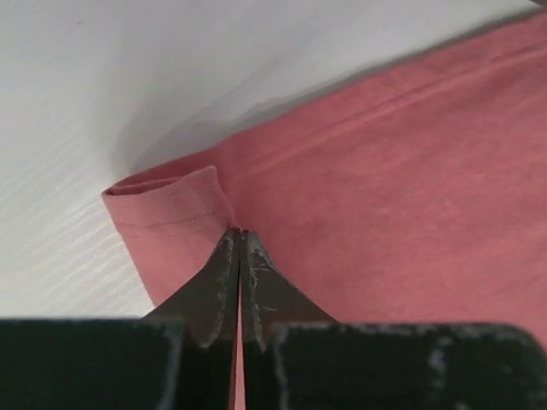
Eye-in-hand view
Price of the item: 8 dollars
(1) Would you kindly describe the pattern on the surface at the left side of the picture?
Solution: It has fine, parallel lines running across it.
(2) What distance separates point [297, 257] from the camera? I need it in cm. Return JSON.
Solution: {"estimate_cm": 22.5}
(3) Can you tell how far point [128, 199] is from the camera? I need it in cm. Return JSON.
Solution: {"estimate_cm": 17.8}
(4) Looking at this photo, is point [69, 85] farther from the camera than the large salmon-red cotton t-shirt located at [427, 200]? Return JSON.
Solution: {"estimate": false}
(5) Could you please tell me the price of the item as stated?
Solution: The stated price of the item is 8 dollars.
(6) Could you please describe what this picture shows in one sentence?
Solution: A dark gripper is positioned over a piece of salmon-red fabric with a folded corner, lying on a white surface.
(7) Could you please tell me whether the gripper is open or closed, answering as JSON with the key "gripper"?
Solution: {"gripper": "closed"}
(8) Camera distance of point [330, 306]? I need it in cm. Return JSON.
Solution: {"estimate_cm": 23.4}
